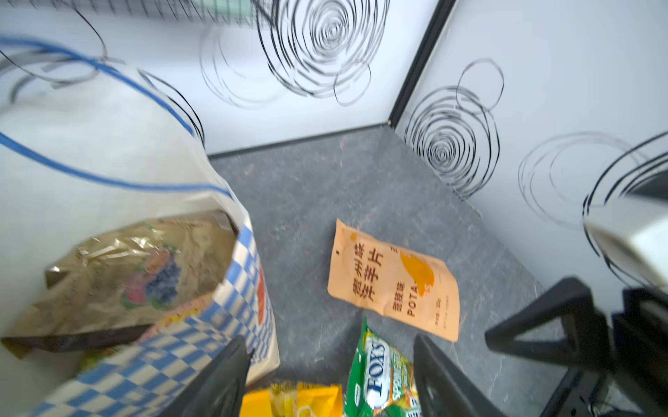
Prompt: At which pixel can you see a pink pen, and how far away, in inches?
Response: I'd need a view that shows the pink pen, and this one doesn't.

Prompt: how much farther is the spot at x=299, y=19 compared to the spot at x=185, y=364
Round it. Reply in plain English.
Response: By about 13 in.

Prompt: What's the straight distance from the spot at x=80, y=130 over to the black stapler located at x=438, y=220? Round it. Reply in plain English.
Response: I can't see the black stapler here.

Prompt: Check whether the camera can see an orange-tan pouch.
Response: Yes

